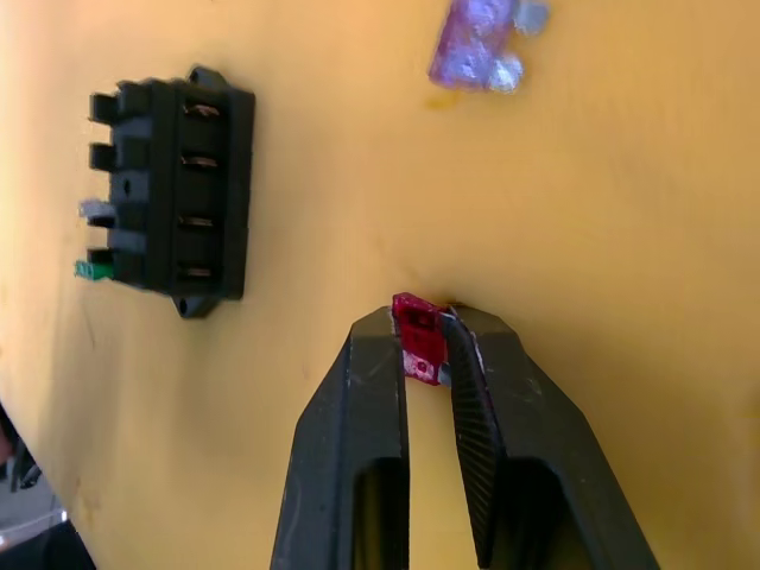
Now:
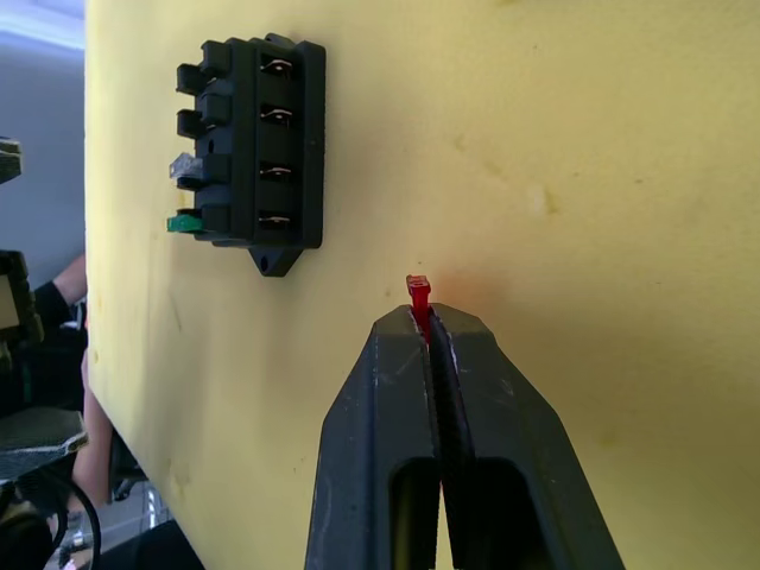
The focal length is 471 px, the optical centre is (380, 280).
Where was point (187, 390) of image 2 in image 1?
[98, 411]
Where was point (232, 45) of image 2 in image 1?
[151, 87]
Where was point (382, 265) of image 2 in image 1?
[303, 332]
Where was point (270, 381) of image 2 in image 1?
[186, 422]
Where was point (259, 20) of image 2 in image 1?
[187, 41]
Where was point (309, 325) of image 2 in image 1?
[228, 375]
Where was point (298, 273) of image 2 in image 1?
[218, 320]
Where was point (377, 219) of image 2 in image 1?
[299, 284]
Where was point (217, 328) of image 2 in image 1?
[133, 355]
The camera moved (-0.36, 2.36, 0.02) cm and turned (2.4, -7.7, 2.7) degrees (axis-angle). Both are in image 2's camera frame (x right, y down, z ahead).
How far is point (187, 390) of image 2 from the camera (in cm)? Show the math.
Same point in image 1: (98, 411)
Lens distortion: small
With the camera's turn undone = (98, 411) rotated by (-2.4, 7.7, -2.7) degrees = (182, 434)
Shift in y = 434 - 390 = 44 px
Pixels from centre = 434 - 280 = 154 px
Depth = (focal length × move down - pixels from centre × move ahead) / shift = (471 × 2.36 - 154 × 0.02) / 44 = (1111.56 - 3.08) / 44 = 1108.48 / 44 = 25.2 cm
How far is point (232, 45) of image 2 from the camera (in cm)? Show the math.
Same point in image 1: (151, 87)
Lens distortion: small
With the camera's turn undone = (151, 87) rotated by (-2.4, 7.7, -2.7) degrees = (220, 128)
Shift in y = 128 - 45 = 83 px
Pixels from centre = 128 - 280 = -152 px
Depth = (focal length × move down - pixels from centre × move ahead) / shift = (471 × 2.36 - (-152) × 0.02) / 83 = (1111.56 - (-3.04)) / 83 = 1114.6 / 83 = 13.4 cm
